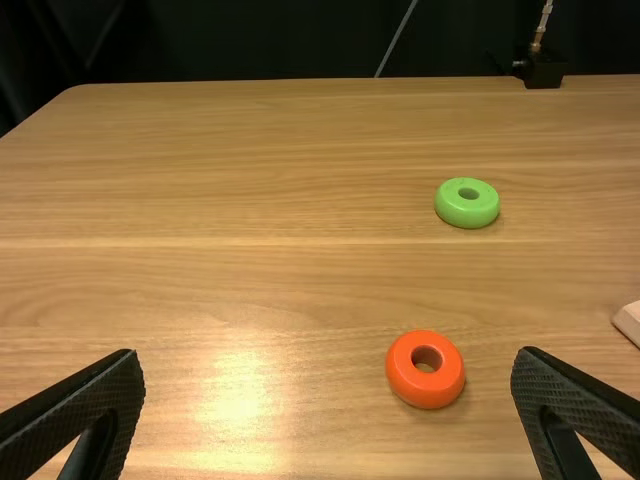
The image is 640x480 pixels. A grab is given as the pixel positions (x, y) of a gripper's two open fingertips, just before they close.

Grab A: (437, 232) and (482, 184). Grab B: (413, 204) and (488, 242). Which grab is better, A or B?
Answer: A

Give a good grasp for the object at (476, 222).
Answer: [[422, 199], [510, 218]]

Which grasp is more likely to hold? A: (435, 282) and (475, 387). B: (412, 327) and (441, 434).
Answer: B

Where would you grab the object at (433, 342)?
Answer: [[367, 356], [480, 397]]

